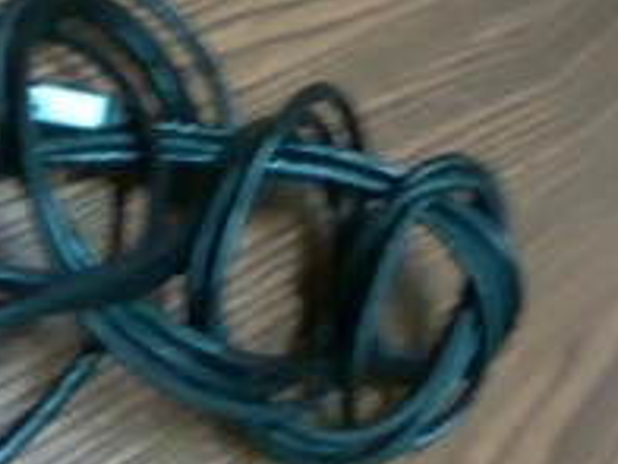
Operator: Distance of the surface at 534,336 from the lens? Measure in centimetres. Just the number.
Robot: 31.8
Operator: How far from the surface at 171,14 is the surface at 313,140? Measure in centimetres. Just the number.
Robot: 5.0
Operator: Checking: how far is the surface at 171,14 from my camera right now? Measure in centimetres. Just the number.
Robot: 26.4
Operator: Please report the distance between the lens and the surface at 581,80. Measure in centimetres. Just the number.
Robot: 37.2
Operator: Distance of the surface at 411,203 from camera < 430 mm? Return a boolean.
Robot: True
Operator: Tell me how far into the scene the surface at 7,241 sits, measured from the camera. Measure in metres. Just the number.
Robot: 0.226
